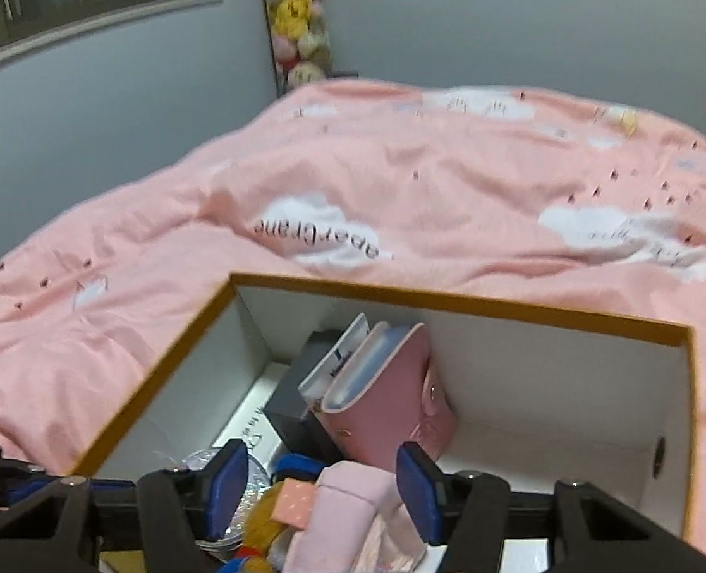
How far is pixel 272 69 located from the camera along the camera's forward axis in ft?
7.005

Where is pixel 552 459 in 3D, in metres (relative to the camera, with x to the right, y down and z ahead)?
(0.133, 0.110, 0.277)

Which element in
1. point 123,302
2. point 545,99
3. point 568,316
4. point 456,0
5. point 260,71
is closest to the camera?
point 568,316

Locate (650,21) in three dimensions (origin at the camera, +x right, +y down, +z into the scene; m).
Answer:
(1.179, -1.082, 1.379)

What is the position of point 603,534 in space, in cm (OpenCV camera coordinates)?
(4.6, 4.3, 6.8)

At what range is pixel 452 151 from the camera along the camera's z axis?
0.572 metres

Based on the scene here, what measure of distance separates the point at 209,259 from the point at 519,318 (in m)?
0.322

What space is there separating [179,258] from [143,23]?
149.8 cm

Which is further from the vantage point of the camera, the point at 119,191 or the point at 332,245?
the point at 119,191

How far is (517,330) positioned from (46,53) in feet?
5.240

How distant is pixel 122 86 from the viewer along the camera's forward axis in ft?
4.767

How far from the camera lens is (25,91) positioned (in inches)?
44.32

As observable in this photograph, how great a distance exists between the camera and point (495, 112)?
0.984 meters

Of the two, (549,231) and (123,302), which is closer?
(123,302)

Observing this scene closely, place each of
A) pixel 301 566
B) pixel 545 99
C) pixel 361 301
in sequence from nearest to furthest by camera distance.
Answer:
pixel 301 566
pixel 361 301
pixel 545 99

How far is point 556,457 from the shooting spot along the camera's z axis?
0.277 m

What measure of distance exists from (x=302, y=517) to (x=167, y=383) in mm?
136

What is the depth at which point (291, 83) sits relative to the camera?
2.095 meters

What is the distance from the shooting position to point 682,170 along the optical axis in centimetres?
64.5

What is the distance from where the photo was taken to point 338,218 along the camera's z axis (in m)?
0.542

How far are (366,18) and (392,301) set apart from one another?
2067mm

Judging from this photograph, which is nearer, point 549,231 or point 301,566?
point 301,566

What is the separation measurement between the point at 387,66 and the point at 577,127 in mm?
1399
